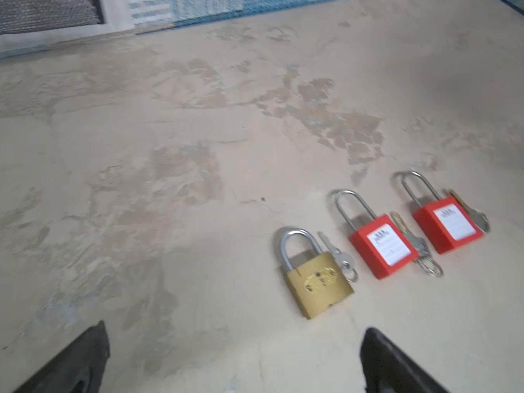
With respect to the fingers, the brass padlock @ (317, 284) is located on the right.
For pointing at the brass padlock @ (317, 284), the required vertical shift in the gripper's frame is down.
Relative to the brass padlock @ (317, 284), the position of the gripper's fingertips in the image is lower.
